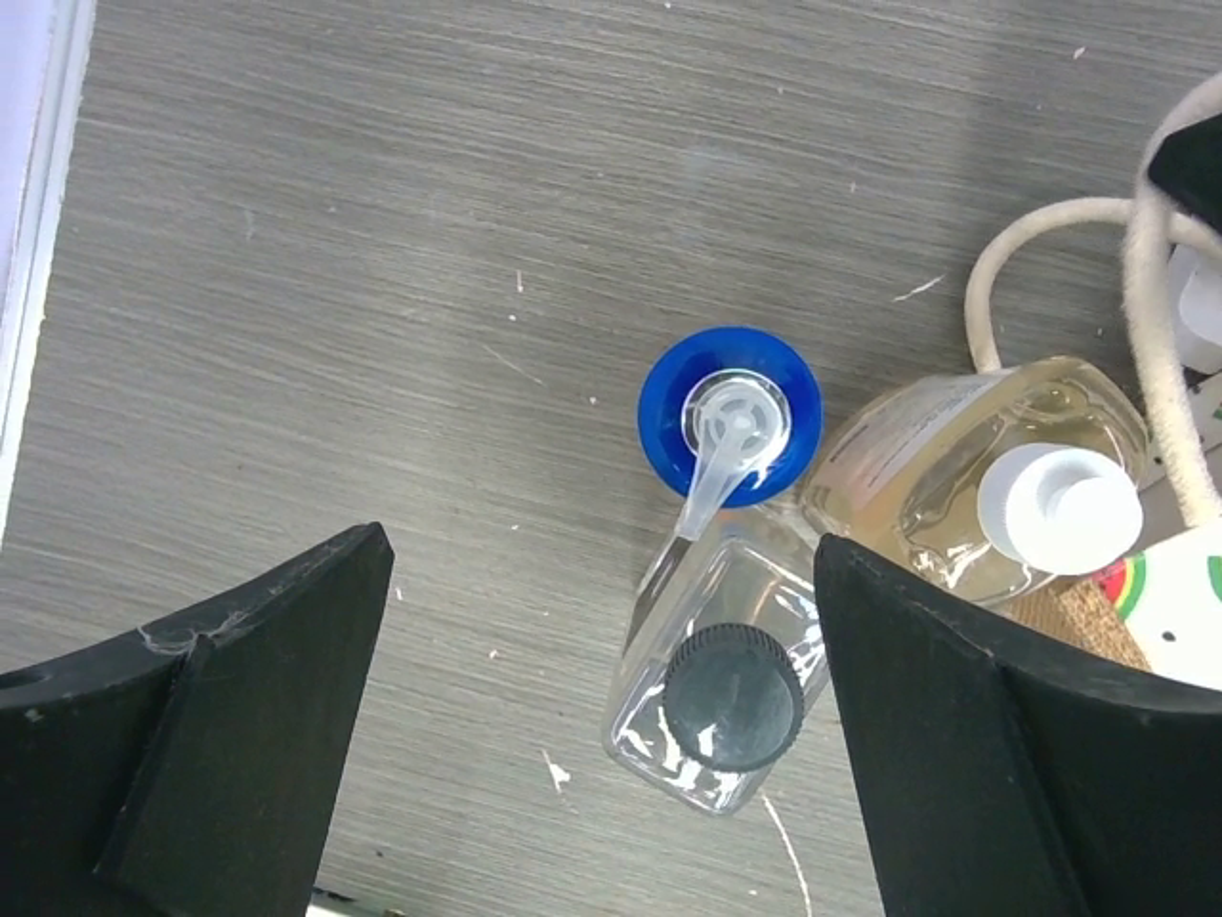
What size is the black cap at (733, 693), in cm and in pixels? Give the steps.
True size ≈ 3.6 cm
Edges: (733, 623), (733, 770)
Size in the image = 770 - 623 = 147 px
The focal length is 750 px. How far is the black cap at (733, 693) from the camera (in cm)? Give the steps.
Distance = focal length × true size / size in the image = 750 × 3.6 / 147 = 18.4 cm
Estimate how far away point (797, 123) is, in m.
0.34
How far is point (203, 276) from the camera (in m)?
0.38
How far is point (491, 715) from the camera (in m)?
0.38
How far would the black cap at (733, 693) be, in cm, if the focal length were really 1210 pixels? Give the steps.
Distance = focal length × true size / size in the image = 1210 × 3.6 / 147 = 29.6 cm
